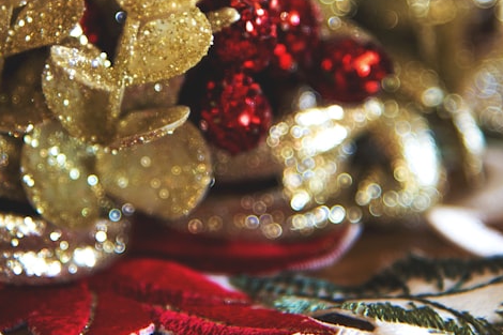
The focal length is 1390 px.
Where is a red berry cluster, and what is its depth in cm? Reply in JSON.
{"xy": [268, 55], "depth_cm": 21.1}
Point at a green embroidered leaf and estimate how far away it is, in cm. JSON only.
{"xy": [448, 293], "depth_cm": 21.6}
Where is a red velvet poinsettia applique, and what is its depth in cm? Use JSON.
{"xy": [73, 309], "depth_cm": 20.7}
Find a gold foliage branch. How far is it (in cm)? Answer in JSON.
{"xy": [29, 11], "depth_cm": 20.5}
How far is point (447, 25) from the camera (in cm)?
26.6
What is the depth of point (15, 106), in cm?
20.9
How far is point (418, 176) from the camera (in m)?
0.247
